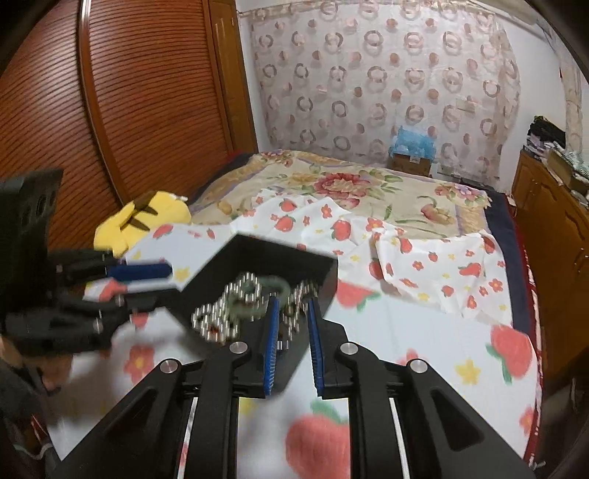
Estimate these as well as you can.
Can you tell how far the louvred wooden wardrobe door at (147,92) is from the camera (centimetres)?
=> 64.0
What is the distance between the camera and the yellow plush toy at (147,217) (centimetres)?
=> 61.3
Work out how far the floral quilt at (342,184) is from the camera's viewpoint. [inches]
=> 41.3
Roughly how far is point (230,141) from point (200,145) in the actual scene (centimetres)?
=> 23.0
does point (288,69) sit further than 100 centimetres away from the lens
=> Yes.
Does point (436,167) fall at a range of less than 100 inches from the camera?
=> Yes.
